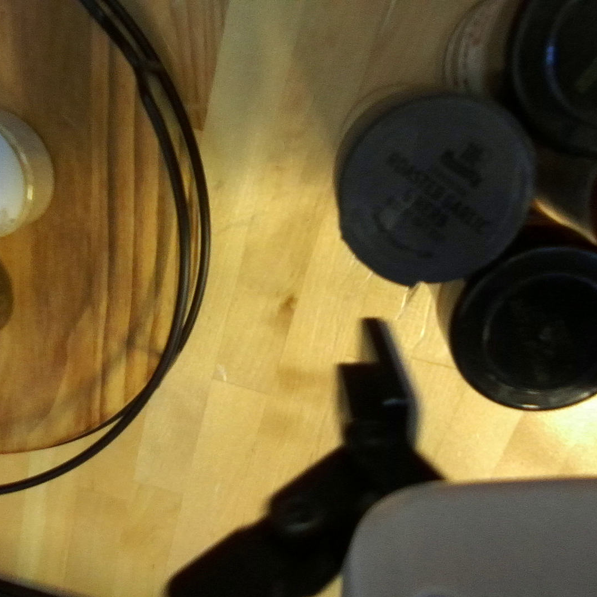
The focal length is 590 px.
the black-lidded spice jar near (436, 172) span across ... 41 millimetres
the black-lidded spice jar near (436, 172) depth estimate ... 125 millimetres
